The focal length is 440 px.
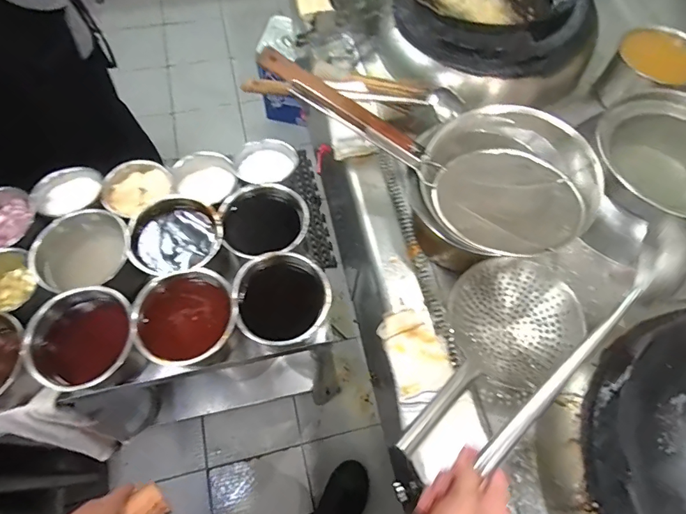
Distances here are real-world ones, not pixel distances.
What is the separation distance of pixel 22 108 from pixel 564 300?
4.599ft

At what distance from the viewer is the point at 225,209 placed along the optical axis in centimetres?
79.1

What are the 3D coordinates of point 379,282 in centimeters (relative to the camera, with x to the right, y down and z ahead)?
(7.2, 5.0, 84.9)

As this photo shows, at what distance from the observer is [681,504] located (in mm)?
592

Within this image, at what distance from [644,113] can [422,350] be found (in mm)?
713

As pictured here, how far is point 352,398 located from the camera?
4.907 feet

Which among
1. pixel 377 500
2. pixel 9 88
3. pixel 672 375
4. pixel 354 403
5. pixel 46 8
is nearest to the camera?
pixel 672 375

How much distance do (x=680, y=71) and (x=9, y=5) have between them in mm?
1467

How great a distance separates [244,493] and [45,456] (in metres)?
0.586

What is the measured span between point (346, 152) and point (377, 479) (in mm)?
1027

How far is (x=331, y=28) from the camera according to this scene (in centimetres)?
114.1

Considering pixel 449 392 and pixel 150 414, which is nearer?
pixel 449 392

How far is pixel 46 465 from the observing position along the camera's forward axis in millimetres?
1085

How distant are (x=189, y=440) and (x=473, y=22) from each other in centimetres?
146.8

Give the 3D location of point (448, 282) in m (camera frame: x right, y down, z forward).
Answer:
(0.214, 0.051, 0.887)

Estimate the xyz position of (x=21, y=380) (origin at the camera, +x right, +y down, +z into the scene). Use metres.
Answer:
(-0.502, 0.193, 0.679)

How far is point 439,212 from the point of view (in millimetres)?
763

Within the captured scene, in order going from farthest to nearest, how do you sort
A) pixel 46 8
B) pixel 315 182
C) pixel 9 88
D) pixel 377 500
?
pixel 315 182
pixel 377 500
pixel 9 88
pixel 46 8

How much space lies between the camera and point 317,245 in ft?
5.930

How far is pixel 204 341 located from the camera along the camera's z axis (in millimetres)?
727

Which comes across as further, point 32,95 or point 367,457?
point 367,457

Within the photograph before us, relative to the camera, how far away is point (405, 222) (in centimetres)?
94.9

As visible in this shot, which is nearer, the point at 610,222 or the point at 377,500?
the point at 610,222
